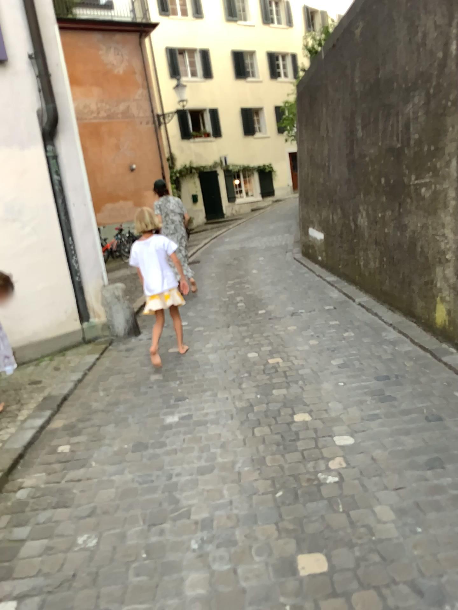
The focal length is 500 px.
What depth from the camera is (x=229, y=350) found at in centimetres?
425

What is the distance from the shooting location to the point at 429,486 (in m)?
2.19

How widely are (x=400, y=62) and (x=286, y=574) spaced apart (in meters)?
4.03

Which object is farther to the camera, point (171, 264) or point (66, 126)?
point (66, 126)

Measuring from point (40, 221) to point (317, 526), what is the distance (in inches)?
145

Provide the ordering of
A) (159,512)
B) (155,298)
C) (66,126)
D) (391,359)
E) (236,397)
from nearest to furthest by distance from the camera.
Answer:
1. (159,512)
2. (236,397)
3. (391,359)
4. (155,298)
5. (66,126)

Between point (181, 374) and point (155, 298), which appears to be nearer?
point (181, 374)

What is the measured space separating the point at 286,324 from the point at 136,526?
2.87 meters

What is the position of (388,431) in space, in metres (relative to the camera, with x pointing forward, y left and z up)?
(2.67, -0.85, -0.68)

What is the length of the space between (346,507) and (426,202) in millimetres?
2660

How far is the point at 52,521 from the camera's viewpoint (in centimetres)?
226

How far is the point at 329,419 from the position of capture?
2.89 m

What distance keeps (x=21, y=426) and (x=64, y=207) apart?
7.95 ft

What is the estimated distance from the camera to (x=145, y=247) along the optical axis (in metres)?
4.16

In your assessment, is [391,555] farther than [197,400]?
No

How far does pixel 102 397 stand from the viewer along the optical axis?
3541 millimetres

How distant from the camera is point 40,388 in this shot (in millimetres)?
3803

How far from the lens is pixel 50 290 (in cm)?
468

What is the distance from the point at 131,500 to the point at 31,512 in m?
0.47

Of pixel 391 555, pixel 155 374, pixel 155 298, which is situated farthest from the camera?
pixel 155 298

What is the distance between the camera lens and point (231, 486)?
2.37 m

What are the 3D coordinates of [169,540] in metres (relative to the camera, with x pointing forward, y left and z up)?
(2.06, 0.25, -0.98)

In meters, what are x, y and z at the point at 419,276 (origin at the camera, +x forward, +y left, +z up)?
(4.07, -1.55, 0.22)
